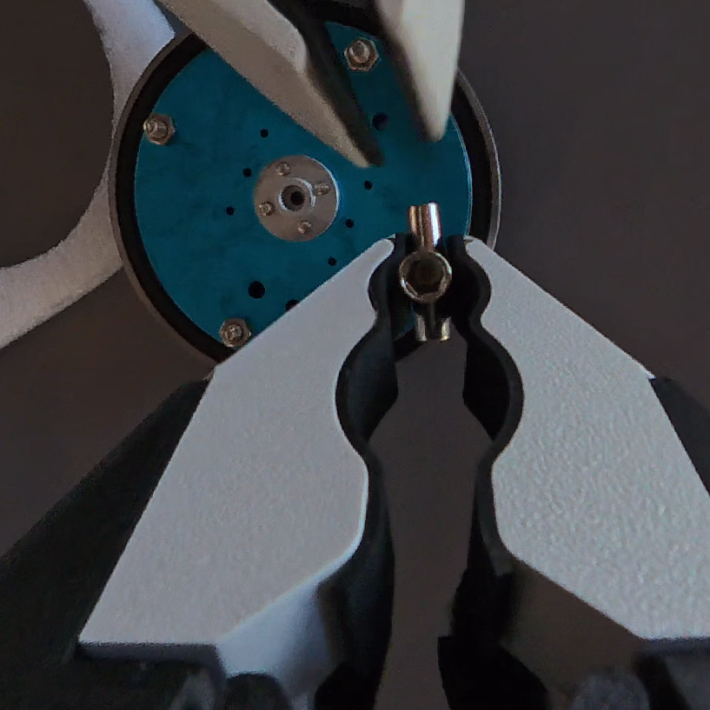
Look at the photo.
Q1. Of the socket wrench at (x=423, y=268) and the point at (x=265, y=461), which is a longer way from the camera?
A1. the socket wrench at (x=423, y=268)

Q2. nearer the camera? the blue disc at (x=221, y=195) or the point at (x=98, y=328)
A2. the blue disc at (x=221, y=195)

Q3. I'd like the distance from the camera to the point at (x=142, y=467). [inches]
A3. 3.4 inches

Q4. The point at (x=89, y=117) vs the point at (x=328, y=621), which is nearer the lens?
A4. the point at (x=328, y=621)

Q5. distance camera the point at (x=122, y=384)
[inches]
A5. 8.4 inches

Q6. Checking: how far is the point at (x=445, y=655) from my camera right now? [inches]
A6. 8.2 inches

